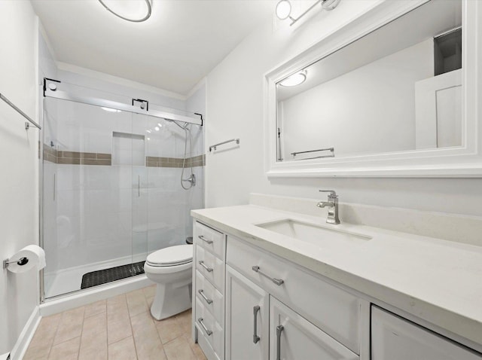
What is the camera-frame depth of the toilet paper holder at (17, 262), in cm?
111.7
